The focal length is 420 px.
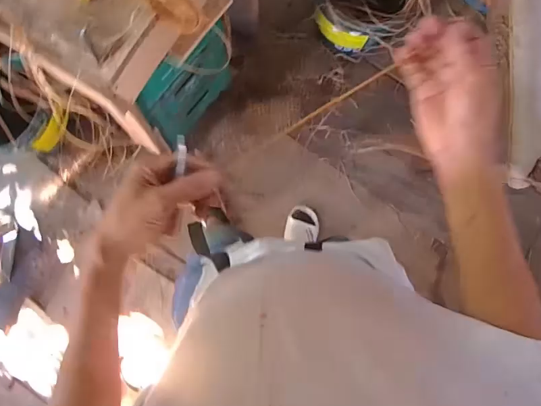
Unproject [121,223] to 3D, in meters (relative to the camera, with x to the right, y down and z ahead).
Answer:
(-0.135, 0.018, 0.360)

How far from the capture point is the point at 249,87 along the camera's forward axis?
1455 mm

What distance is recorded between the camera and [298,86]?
142.7cm

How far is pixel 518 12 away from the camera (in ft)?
2.478

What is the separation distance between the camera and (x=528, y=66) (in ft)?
2.465

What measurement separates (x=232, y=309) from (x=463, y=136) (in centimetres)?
23.8

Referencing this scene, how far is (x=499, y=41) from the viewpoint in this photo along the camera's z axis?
0.787m

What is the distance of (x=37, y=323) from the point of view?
1461 mm

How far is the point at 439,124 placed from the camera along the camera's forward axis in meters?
0.336

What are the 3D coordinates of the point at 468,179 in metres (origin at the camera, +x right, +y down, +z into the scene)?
(0.169, -0.021, 0.329)

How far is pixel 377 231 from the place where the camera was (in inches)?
55.72

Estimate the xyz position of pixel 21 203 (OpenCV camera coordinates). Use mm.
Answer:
(-997, -1, 1441)

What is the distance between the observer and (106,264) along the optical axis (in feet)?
1.155
